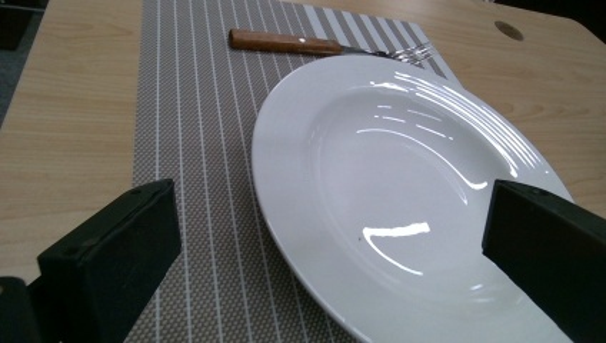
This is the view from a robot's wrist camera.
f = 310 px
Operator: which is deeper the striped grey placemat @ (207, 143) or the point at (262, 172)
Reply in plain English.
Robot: It would be the striped grey placemat @ (207, 143).
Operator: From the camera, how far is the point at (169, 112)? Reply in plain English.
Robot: Close to 7.8 inches.
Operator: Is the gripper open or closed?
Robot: It is open.
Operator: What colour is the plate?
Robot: The plate is white.
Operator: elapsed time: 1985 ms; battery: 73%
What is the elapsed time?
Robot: 1985 ms
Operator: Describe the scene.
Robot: A shiny, round dish sits on a striped mat on a light wood table. A fork with a wooden handle lies beyond it. Two dark gripper fingers reach in from the left and right edges.
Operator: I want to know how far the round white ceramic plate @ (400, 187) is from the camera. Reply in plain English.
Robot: Depth: 8.1 inches.
